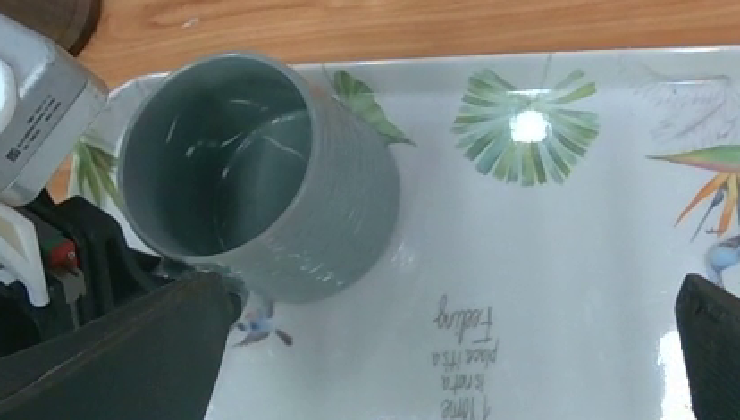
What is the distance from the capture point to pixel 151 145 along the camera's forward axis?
0.344 m

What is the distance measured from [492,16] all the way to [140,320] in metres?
0.314

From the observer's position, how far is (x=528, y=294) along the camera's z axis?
13.92 inches

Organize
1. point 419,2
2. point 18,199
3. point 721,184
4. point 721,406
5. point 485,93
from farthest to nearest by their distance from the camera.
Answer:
point 419,2, point 485,93, point 721,184, point 18,199, point 721,406

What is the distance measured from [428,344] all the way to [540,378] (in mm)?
55

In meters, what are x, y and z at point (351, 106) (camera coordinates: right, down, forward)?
(-0.008, -0.054, 0.404)

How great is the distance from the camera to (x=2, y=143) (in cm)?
21.0

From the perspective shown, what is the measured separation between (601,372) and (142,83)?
28.1 centimetres

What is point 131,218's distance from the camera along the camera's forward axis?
322 mm

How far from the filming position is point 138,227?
12.64 inches

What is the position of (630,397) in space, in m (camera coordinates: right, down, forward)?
(0.116, 0.083, 0.330)

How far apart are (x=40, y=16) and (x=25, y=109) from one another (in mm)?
295

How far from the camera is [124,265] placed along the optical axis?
26.0 centimetres

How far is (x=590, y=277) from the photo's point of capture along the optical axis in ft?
1.135

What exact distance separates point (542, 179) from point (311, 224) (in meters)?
0.119

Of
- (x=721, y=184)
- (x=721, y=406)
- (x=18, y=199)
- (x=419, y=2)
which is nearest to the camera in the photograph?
(x=721, y=406)

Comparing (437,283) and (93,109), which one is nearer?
(93,109)

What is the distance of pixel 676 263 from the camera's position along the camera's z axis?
336 mm

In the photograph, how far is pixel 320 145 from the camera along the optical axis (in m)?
0.300

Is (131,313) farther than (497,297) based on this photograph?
No

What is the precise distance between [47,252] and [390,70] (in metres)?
0.202

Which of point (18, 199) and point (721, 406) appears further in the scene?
point (18, 199)

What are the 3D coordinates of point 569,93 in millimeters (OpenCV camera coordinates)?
(99, -57, 369)
